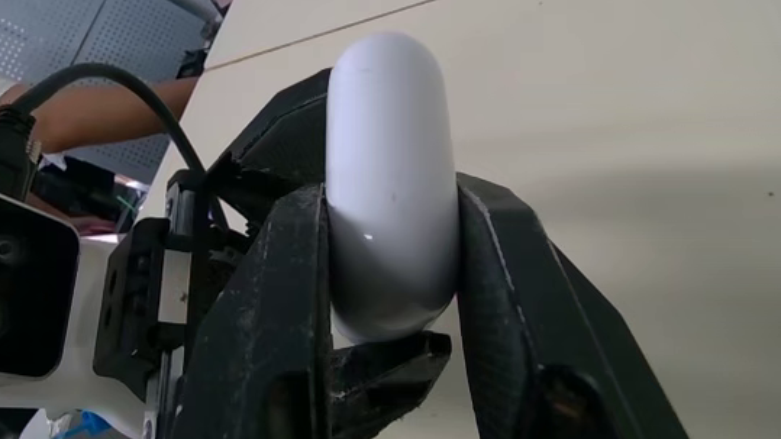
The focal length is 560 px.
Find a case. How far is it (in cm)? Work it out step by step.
Pixel: (390, 174)
Edge pixels: (380, 34), (401, 336)
Size in the image = sqrt((401 - 380)^2 + (336 - 34)^2) = 303 px
Actual size ≈ 4.7 cm
Depth = focal length * actual size / size in the image = 560 * 4.7 / 303 = 8.7 cm
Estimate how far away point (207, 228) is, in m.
0.170
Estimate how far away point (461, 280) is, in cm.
8.7
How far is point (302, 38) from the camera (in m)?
0.510
